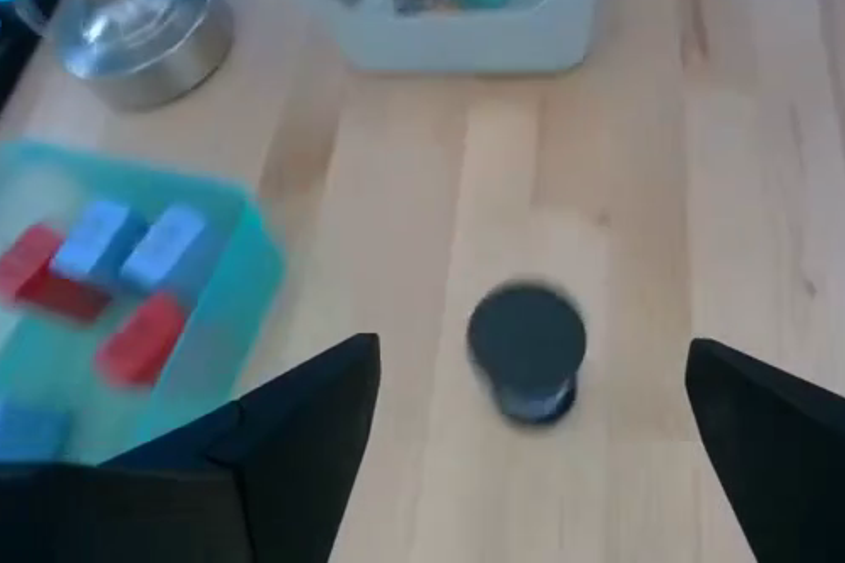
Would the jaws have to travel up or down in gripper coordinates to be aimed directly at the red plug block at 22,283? Move down.
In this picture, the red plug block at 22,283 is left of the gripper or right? Should be left.
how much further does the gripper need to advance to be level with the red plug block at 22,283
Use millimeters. I'd say 180 millimeters.
